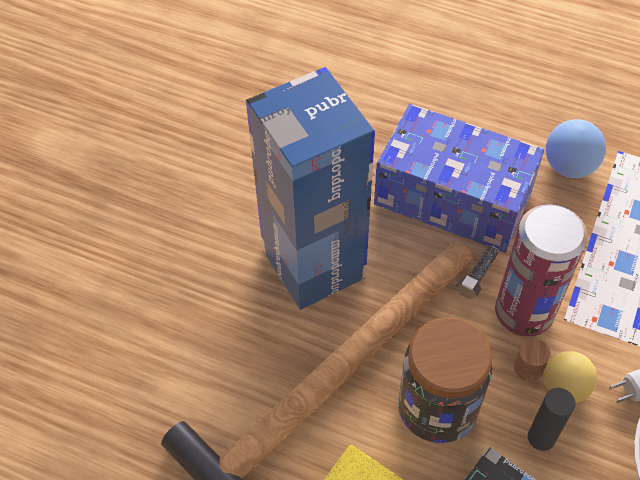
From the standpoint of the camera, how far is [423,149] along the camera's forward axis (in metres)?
0.845

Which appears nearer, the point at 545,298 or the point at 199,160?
the point at 545,298

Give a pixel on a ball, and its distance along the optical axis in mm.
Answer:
(575,148), 865 mm

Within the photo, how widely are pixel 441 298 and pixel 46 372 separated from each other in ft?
1.166

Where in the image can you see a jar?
(444, 379)

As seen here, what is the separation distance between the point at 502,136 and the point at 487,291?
0.475ft

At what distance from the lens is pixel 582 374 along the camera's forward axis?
2.451 feet

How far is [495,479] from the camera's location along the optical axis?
71.5cm

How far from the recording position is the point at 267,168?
718 mm

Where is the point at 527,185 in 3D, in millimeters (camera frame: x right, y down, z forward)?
(186, -49, 822)

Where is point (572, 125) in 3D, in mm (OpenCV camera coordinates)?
(241, -109, 875)

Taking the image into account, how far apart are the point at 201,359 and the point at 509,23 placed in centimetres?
52.1

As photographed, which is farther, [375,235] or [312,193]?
[375,235]

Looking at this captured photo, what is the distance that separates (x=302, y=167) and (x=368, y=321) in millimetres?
193

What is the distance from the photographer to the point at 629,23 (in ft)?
3.369

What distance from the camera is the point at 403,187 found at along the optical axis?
849 mm

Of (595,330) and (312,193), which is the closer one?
(312,193)

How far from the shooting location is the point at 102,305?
0.834 m

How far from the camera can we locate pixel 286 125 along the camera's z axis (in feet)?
2.214
